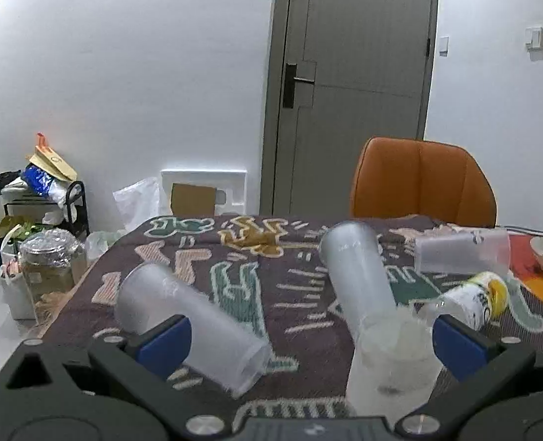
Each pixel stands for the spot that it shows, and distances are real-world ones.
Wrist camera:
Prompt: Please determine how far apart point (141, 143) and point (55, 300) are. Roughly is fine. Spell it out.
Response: One hundred fifty-four centimetres.

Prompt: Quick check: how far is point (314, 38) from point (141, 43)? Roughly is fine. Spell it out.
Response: Eighty-nine centimetres.

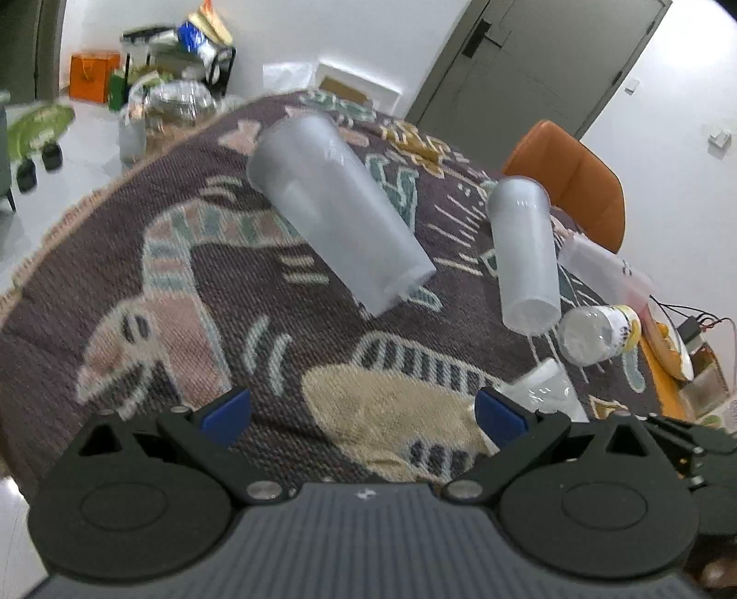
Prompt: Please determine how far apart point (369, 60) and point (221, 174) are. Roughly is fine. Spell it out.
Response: One hundred fifty-eight centimetres.

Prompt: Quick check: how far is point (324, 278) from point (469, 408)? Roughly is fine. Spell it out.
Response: Fourteen centimetres.

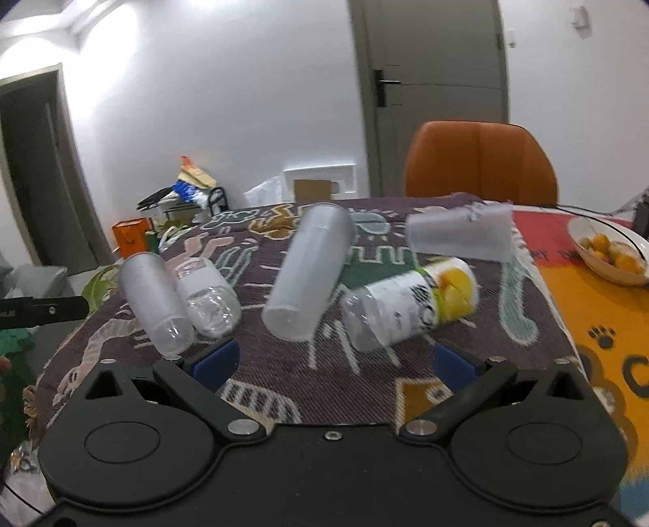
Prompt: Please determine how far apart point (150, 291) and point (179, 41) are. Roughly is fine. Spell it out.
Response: Two hundred nine centimetres.

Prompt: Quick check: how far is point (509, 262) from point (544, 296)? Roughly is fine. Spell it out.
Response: Eight centimetres.

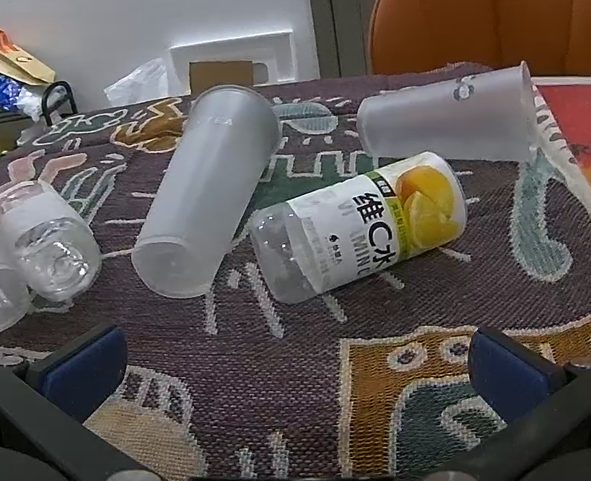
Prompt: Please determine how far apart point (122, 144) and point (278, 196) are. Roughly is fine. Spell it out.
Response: Twenty-five centimetres.

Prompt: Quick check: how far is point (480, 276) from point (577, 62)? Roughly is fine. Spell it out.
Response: Sixty-eight centimetres.

